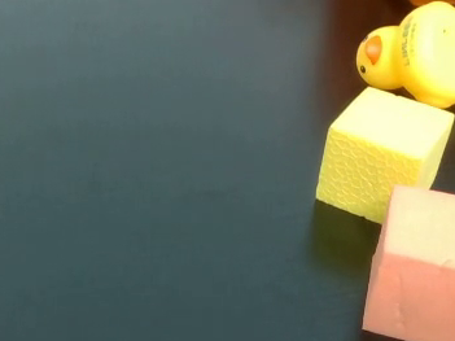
Estimate depth: the orange cube at 436,267. Reply in plain English.
The camera is 225 mm from the orange cube at 436,267.
Teleop here, how wide is the yellow cube at 384,151 so I can set the jaws? Reply in plain English.
About 43 mm.
Depth to the yellow cube at 384,151, please. Reply in plain English.
I'd estimate 267 mm.
